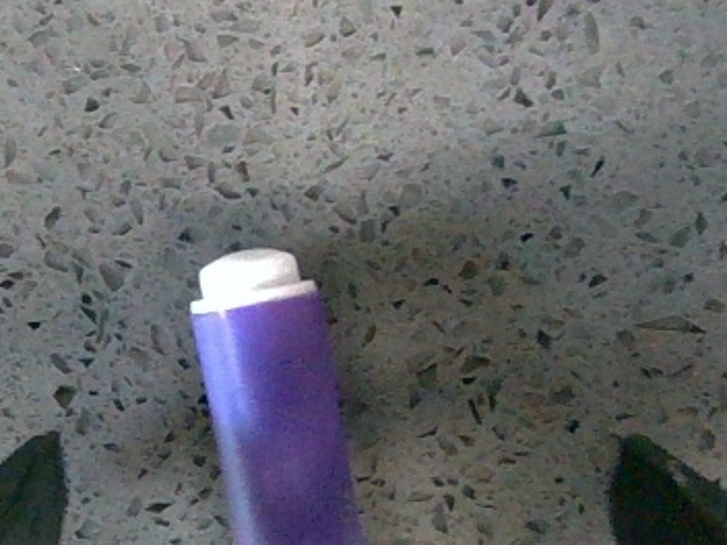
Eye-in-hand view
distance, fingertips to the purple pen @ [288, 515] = 9 mm
